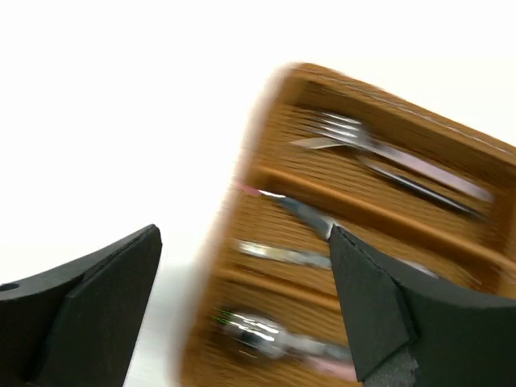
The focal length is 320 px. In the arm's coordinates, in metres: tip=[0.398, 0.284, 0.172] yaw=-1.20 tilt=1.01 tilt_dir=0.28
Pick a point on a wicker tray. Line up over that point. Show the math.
Wicker tray: at (470, 251)
Spot straight below the gripper: (232, 234)
Gap right in the picture ≈ 0.222 m
Gap up in the picture ≈ -0.016 m
Picture right, in the arm's axes = (cos(yaw), sin(yaw)) = (cos(-1.20), sin(-1.20)) = (0.362, -0.932)
Picture up, in the arm's axes = (-sin(yaw), cos(yaw)) = (0.932, 0.362)
Move = gap right · picture right + gap up · picture up = 0.222 · (0.362, -0.932) + (-0.016) · (0.932, 0.362) = (0.065, -0.213) m
New position = tip + move = (0.398, 0.284) + (0.065, -0.213) = (0.463, 0.071) m
Distance to move = √(0.065² + (-0.213)²) = 0.223 m
Already lined up (within 0.02 m)? 0.223 ≥ 0.02, so no
